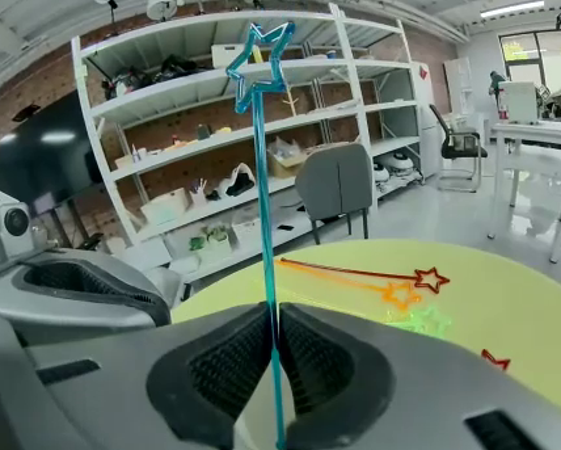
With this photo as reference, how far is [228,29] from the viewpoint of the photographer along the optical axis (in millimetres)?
1044

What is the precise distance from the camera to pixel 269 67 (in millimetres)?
1092

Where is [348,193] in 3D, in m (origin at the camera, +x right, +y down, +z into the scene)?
(0.371, -0.169, 1.048)

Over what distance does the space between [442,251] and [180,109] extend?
6.403 ft

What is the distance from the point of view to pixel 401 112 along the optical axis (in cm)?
202.5

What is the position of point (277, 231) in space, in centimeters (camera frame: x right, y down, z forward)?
(-2.7, 5.7, 167.5)

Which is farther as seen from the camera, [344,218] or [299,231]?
[344,218]

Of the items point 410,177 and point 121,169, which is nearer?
point 121,169

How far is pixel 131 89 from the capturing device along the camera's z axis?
89.0 centimetres

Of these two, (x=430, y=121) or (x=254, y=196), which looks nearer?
(x=254, y=196)

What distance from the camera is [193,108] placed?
1.538 metres

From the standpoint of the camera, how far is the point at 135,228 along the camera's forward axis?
115.9 cm

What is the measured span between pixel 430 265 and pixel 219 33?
1825 mm

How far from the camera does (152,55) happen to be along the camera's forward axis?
1.039 meters

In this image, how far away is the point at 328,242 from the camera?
1.672 meters

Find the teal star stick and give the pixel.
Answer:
(268,209)

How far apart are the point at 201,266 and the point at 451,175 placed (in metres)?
3.232

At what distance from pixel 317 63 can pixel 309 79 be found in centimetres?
51.1
